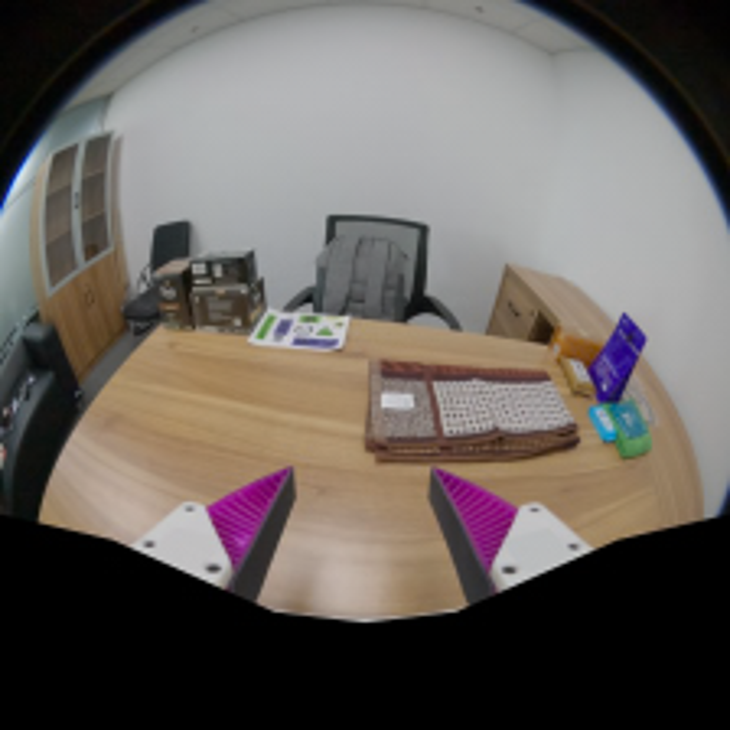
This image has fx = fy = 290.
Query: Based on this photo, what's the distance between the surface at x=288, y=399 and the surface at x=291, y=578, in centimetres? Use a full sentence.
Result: The real-world distance between the surface at x=288, y=399 and the surface at x=291, y=578 is approximately 26.8 centimetres.
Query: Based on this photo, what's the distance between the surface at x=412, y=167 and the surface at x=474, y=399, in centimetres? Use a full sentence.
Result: The real-world distance between the surface at x=412, y=167 and the surface at x=474, y=399 is approximately 139.0 centimetres.
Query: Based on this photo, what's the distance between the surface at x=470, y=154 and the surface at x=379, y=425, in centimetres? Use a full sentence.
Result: The real-world distance between the surface at x=470, y=154 and the surface at x=379, y=425 is approximately 157.8 centimetres.
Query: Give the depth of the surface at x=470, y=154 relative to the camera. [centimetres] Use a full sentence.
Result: The depth of the surface at x=470, y=154 is 117.2 centimetres.
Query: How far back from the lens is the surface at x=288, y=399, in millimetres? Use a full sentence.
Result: The depth of the surface at x=288, y=399 is 429 millimetres.
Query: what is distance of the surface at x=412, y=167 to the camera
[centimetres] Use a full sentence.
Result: The distance between the lens and the surface at x=412, y=167 is 126.0 centimetres.
